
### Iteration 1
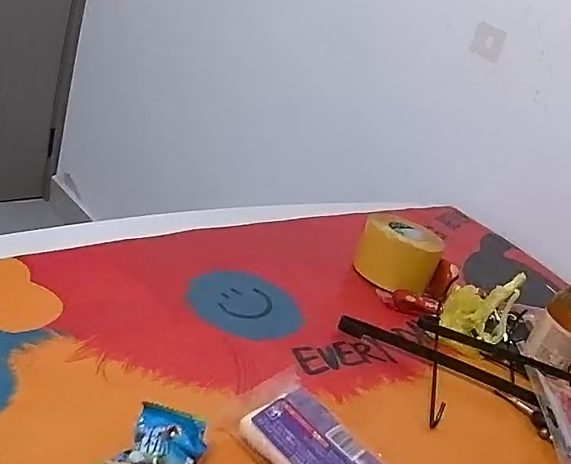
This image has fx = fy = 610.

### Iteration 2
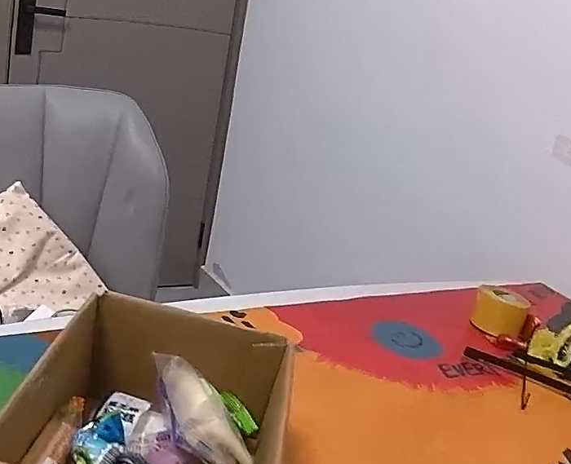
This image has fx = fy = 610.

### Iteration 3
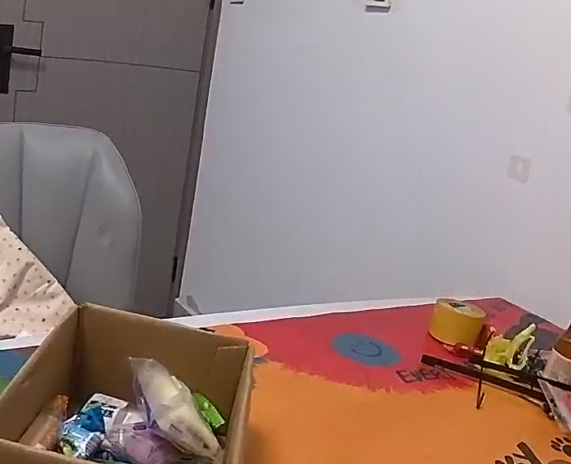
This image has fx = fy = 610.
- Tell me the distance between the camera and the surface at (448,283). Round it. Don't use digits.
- one hundred thirty-nine centimetres
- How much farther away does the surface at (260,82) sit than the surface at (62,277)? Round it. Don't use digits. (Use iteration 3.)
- eighty-two centimetres
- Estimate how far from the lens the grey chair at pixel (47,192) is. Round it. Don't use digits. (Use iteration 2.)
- one hundred twelve centimetres
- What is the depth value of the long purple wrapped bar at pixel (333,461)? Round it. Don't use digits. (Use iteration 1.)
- thirty-one centimetres
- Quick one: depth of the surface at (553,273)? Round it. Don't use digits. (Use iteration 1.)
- eighty-three centimetres
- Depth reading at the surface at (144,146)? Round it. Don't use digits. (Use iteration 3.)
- two hundred twenty centimetres
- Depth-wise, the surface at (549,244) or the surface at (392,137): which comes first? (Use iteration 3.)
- the surface at (549,244)
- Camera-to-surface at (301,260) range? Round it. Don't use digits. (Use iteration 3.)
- one hundred eighty-three centimetres
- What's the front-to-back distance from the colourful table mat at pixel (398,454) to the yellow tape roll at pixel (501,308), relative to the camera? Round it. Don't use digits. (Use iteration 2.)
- twenty-nine centimetres
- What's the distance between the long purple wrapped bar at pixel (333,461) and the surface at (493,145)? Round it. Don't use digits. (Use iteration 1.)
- seventy-three centimetres
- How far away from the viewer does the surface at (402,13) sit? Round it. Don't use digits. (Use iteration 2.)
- one hundred fifty-two centimetres
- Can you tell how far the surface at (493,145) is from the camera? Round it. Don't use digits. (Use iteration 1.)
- ninety-two centimetres
